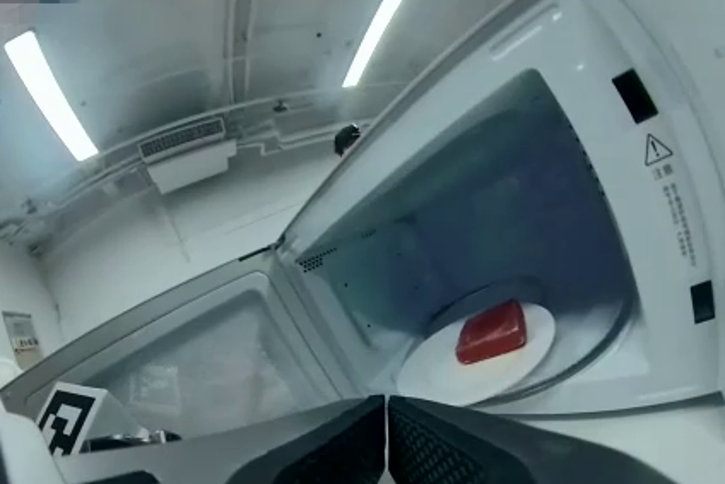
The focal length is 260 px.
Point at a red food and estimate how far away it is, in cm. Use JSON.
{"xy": [495, 334], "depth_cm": 19.9}
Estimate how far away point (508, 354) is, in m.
0.191
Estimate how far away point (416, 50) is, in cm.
320.7
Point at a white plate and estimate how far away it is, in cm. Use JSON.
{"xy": [435, 365], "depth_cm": 24.3}
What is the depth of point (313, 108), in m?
3.235
